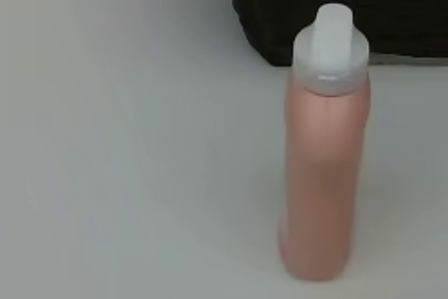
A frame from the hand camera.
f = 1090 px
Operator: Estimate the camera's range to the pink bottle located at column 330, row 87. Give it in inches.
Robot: 15.6
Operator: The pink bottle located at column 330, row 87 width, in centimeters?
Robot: 2.9
